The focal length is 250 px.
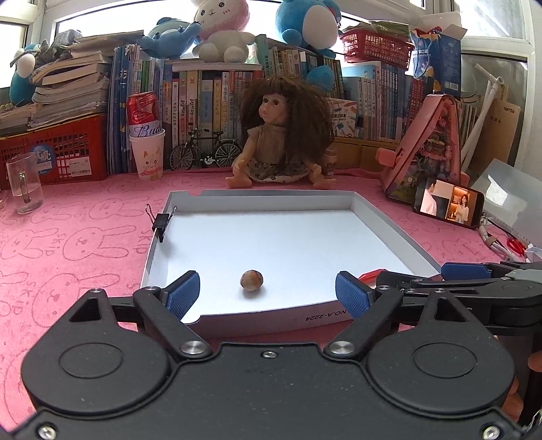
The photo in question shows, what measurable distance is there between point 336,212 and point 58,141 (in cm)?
61.0

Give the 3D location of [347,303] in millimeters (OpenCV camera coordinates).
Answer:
(39, 45, 117)

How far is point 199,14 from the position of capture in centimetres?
49.0

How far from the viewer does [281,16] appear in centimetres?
49.4

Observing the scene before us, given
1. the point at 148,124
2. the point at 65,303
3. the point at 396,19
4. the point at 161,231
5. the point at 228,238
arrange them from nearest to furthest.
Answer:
the point at 65,303
the point at 161,231
the point at 228,238
the point at 148,124
the point at 396,19

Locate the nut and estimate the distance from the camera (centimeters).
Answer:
(251, 280), 22.5 centimeters

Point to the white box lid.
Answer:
[390,217]

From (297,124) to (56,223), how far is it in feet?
1.511

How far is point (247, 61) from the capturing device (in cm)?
55.7

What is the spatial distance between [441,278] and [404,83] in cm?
63.5

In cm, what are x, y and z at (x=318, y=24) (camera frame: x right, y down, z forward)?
(12.6, -48.4, 50.4)

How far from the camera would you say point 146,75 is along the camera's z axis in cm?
44.7

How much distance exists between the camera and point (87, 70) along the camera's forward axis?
0.357 metres

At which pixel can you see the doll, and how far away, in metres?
(285,135), 0.482 metres

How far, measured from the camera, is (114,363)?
46mm

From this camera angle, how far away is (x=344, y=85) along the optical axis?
60.2cm

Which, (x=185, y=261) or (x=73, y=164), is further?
(x=73, y=164)

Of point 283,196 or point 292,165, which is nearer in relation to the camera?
point 283,196

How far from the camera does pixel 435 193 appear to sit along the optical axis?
425 mm

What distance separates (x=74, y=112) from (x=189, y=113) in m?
0.271
